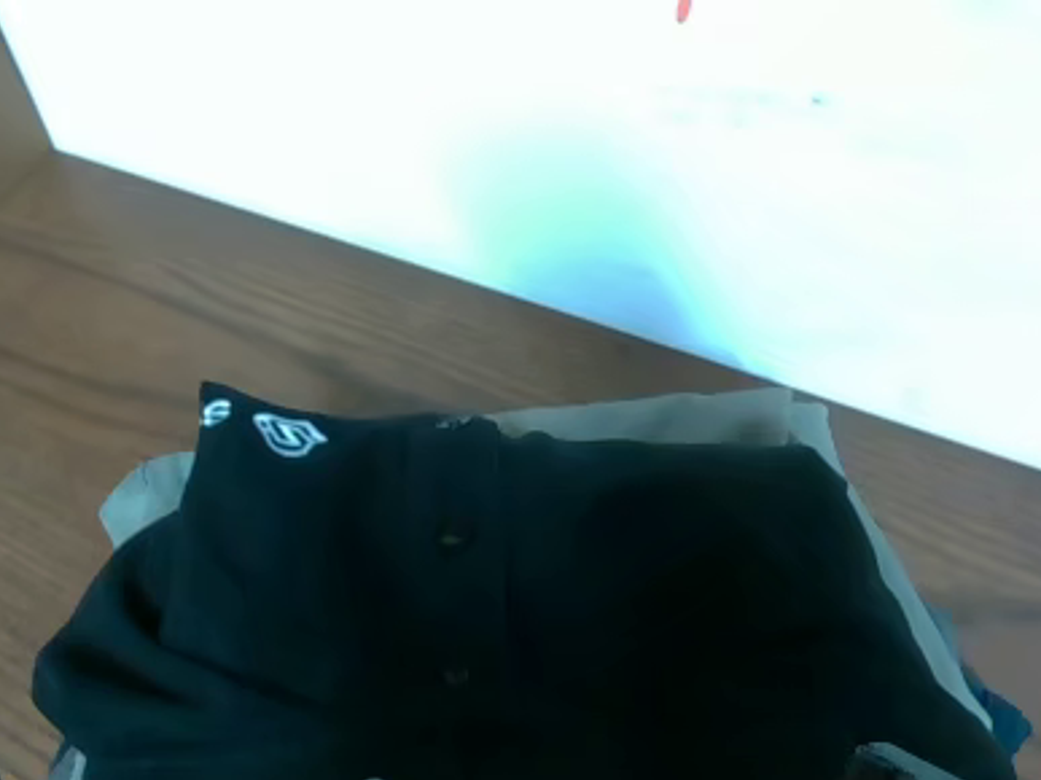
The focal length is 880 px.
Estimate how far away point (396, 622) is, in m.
0.235
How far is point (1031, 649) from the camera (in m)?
0.354
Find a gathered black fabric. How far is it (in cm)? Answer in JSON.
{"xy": [566, 633], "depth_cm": 22.9}
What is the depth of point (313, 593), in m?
0.240
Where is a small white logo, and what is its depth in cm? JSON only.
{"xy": [291, 434], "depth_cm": 26.5}
